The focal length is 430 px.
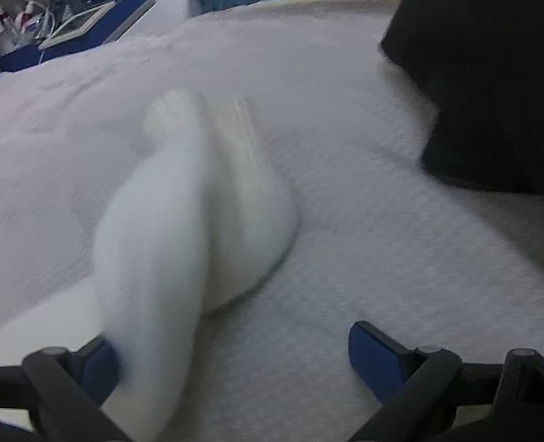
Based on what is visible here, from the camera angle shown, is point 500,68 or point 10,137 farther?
point 10,137

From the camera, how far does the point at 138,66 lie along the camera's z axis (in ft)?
1.29

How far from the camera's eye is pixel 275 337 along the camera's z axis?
0.566 ft

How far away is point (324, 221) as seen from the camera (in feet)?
0.68

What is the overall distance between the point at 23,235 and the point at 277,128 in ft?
0.62

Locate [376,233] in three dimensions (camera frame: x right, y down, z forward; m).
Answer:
(0.048, 0.006, 0.194)

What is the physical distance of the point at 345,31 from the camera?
1.088 feet

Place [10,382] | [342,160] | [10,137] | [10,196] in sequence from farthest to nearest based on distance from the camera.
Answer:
[10,137] → [10,196] → [342,160] → [10,382]

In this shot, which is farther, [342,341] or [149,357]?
[342,341]

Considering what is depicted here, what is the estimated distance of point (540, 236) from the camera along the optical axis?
167 millimetres

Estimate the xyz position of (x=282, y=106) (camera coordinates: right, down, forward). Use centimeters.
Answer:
(0.8, -7.6, 27.9)

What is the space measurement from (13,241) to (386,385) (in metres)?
0.26

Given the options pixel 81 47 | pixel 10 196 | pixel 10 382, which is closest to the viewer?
pixel 10 382

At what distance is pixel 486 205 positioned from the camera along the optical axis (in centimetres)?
18.6

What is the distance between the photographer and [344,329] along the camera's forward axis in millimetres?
167

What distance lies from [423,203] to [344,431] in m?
0.11

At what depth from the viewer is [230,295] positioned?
182mm

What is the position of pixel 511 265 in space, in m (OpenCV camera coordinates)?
(0.103, 0.018, 0.163)

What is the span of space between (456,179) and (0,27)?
122.6 cm

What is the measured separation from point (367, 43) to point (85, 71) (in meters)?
0.30

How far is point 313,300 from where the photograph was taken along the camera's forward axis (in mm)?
180

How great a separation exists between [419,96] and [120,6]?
87.8cm

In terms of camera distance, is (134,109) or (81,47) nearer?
(134,109)
